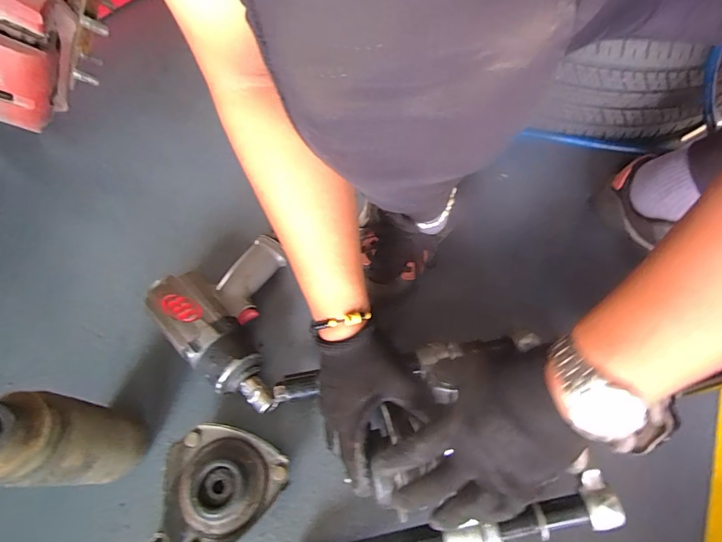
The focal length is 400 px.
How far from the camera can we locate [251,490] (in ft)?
1.328

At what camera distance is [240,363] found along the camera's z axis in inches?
17.56

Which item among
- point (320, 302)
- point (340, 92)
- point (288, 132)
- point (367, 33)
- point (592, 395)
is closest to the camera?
point (367, 33)

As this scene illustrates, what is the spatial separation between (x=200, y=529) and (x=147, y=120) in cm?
68.5

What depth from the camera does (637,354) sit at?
0.735 ft

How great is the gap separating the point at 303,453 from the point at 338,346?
0.557 ft

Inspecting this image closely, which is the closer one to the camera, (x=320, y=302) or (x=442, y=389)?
(x=320, y=302)

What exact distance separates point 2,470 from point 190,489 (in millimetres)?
153

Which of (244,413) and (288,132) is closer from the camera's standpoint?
(288,132)

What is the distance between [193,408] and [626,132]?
2.346ft

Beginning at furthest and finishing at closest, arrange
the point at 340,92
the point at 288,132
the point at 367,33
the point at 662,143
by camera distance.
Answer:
the point at 662,143 → the point at 288,132 → the point at 340,92 → the point at 367,33

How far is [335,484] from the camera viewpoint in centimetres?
43.6

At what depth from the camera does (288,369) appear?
0.516 meters

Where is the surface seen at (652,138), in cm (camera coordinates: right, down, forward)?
(46.5, -21.1, 62.5)

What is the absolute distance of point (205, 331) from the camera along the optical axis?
1.498ft

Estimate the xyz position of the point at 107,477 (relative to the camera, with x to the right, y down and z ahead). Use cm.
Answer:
(-26.3, 21.4, 41.8)

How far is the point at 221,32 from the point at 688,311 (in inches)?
13.47

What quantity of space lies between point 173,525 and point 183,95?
28.94 inches

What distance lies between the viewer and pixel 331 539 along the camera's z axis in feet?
1.340

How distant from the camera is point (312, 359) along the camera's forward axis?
522 millimetres

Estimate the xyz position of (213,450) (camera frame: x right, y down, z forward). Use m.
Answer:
(-0.159, 0.194, 0.430)

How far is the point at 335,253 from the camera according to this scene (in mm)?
357

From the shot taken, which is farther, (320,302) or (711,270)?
(320,302)
